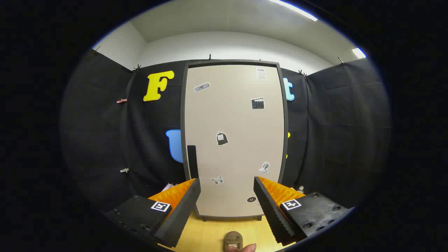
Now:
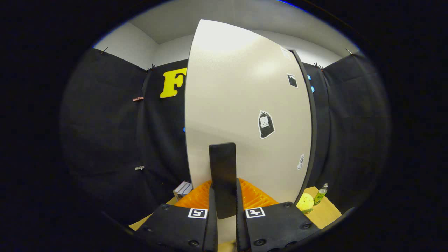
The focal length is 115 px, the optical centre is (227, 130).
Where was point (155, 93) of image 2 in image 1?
[138, 95]
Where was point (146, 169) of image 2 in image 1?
[131, 171]
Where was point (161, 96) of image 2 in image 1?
[144, 99]
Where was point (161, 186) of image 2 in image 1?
[146, 188]
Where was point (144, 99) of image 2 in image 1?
[127, 101]
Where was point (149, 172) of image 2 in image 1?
[134, 175]
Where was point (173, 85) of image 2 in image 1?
[156, 88]
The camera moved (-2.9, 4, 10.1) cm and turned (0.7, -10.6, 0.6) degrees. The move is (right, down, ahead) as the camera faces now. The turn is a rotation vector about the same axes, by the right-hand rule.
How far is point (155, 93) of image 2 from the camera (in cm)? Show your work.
In image 1: (138, 95)
Lens distortion: too large to triangulate
Depth by eye ~ 68.4 cm
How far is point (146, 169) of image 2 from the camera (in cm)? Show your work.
In image 1: (131, 171)
Lens distortion: too large to triangulate
Depth by eye ~ 73.2 cm
